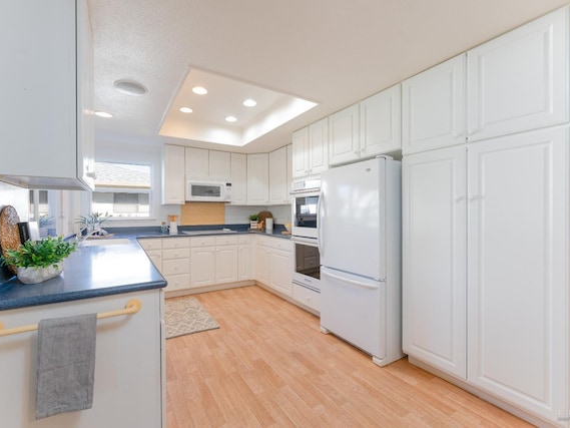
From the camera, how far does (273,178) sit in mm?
4346

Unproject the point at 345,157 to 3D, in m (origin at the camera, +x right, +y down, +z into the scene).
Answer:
(0.60, -0.58, 2.68)

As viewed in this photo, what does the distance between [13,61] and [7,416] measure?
51.1 inches

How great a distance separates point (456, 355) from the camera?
1.85 metres

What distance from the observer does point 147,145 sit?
4.08 meters

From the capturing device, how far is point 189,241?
3751 millimetres

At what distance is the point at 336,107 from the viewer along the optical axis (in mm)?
2682

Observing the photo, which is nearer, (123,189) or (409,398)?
(409,398)

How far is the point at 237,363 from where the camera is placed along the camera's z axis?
211 centimetres

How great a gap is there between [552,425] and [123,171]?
508 cm

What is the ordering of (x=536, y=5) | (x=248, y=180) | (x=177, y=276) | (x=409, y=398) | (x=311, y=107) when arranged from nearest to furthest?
(x=536, y=5), (x=409, y=398), (x=311, y=107), (x=177, y=276), (x=248, y=180)

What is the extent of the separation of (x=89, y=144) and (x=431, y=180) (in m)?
2.27

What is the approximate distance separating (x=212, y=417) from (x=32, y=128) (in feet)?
5.81

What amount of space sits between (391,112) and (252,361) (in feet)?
7.89

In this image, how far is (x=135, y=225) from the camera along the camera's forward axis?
4024 millimetres

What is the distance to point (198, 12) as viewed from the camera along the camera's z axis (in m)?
1.42

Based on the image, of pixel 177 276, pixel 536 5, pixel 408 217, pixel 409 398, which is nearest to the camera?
pixel 536 5

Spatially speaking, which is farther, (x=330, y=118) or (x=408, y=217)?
(x=330, y=118)

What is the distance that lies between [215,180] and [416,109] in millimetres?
3120

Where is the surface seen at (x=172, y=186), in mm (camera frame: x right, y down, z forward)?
(-1766, -425, 3944)

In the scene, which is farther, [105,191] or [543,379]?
[105,191]

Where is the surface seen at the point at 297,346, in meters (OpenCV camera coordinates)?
(0.10, 1.23, 2.41)

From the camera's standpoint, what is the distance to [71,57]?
1.06 meters
